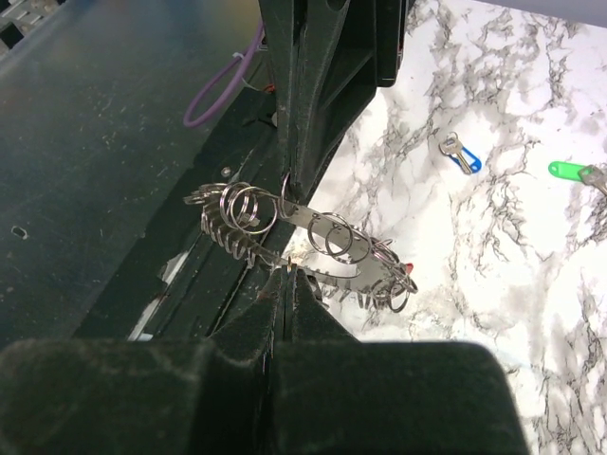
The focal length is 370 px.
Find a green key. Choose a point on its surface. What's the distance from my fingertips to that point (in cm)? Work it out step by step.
Where the fingertips would meet: pixel (290, 278), depth ≈ 14.9 cm
Green key: pixel (567, 171), depth ≈ 42.3 cm
Ahead = object depth - fingertip depth = 42.3 - 14.9 = 27.4 cm
Right of the fingertips ≈ 30.7 cm
Down from the fingertips ≈ -8.7 cm
Total distance = √(ahead² + right² + down²) = √(27.4² + 30.7² + (-8.7)²) = 42.1 cm
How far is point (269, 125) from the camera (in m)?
0.473
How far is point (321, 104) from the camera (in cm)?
16.3
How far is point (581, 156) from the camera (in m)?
0.431
